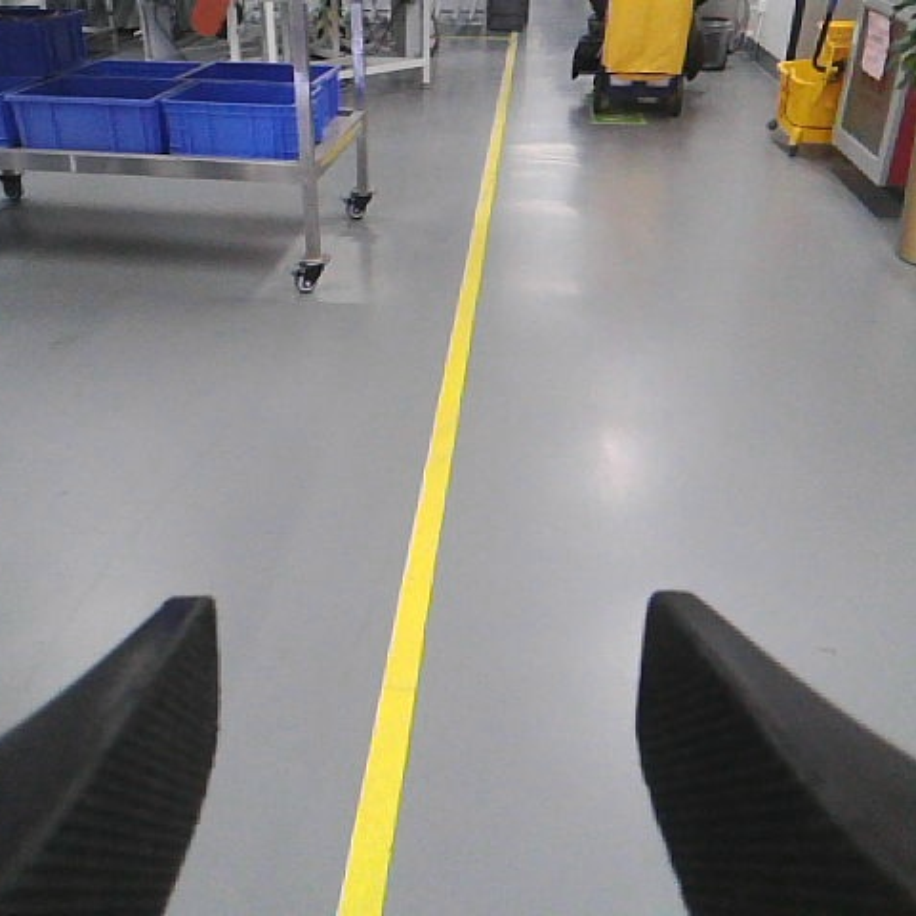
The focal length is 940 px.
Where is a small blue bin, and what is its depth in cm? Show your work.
Pixel: (67, 113)
Edge pixels: (13, 109), (160, 116)
Apparent size = √((160 - 13)² + (116 - 109)²) = 147 px
True size ≈ 46.6 cm
Depth = focal length × true size / apparent size = 940 × 46.6 / 147 = 298.0 cm
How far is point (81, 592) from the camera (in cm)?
172.0
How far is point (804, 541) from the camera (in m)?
1.869
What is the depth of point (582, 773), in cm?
137.7
